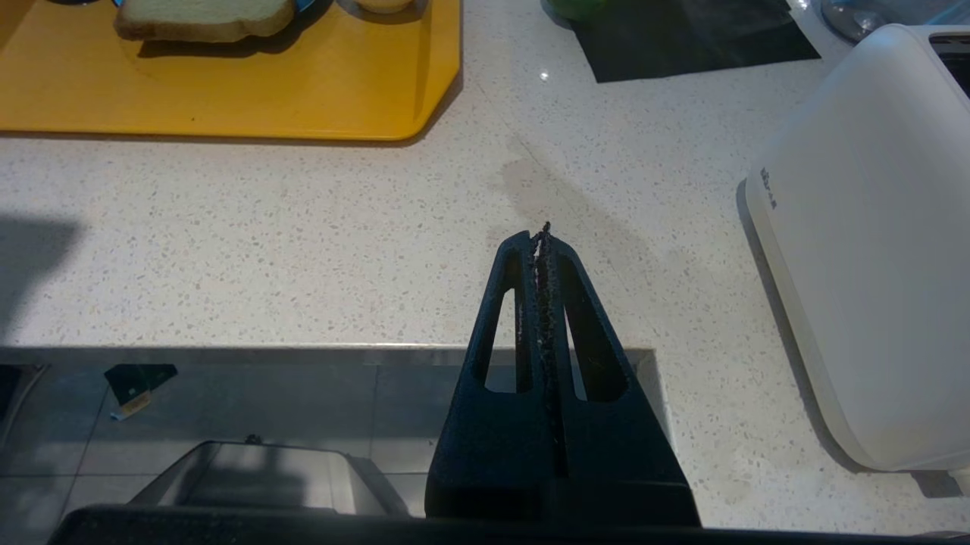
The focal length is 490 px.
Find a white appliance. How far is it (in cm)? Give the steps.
Position in the image: (857, 190)
Edges: (857, 45), (857, 462)
Apparent size = 462 - 45 = 417 px
Real size: about 24.3 cm
Depth = focal length * real size / apparent size = 490 * 24.3 / 417 = 28.6 cm
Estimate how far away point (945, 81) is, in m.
0.239
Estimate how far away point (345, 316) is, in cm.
33.4
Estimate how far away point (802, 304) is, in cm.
31.8
